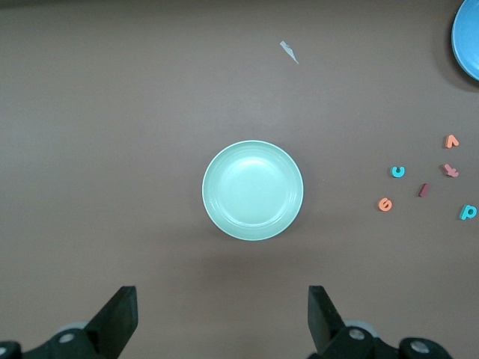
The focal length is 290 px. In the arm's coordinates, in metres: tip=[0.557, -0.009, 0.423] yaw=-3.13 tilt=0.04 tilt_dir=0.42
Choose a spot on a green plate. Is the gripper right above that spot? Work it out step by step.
Green plate: pixel (253, 190)
Where the gripper would land: (245, 191)
Error right in the image ≈ 0.016 m
Error up in the image ≈ 0.002 m
Image right, in the arm's axes = (cos(yaw), sin(yaw)) = (cos(-3.13), sin(-3.13)) = (-1.000, -0.012)
Image up, in the arm's axes = (-sin(yaw), cos(yaw)) = (0.012, -1.000)
Move = error right × image right + error up × image up = 0.016 × (-1.000, -0.012) + 0.002 × (0.012, -1.000) = (-0.016, -0.002) m
New position = tip + move = (0.557, -0.009) + (-0.016, -0.002) = (0.541, -0.011) m
Length of the move = √((-0.016)² + (-0.002)²) = 0.016 m
Lined up (within 0.02 m)? 0.016 < 0.02, so yes
